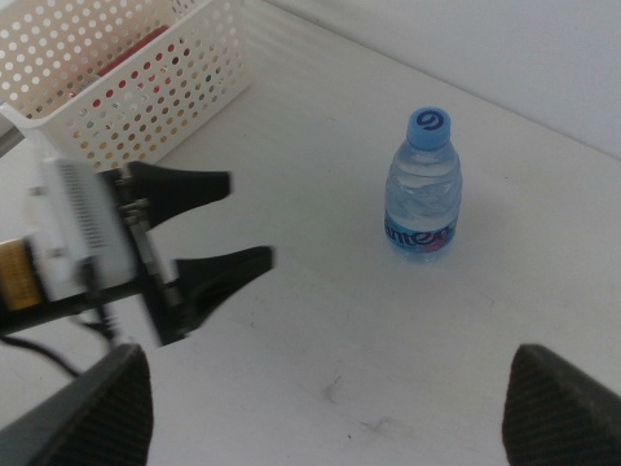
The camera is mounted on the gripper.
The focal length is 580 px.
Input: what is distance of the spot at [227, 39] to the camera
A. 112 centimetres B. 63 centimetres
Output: B
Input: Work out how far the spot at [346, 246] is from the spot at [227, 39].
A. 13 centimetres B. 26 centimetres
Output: B
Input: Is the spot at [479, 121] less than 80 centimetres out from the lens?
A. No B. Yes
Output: B
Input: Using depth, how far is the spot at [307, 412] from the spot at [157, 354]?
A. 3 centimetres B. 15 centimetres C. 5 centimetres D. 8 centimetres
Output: B
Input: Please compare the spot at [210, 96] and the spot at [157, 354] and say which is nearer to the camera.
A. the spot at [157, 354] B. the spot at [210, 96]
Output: A
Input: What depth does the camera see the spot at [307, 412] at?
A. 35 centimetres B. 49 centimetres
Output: B
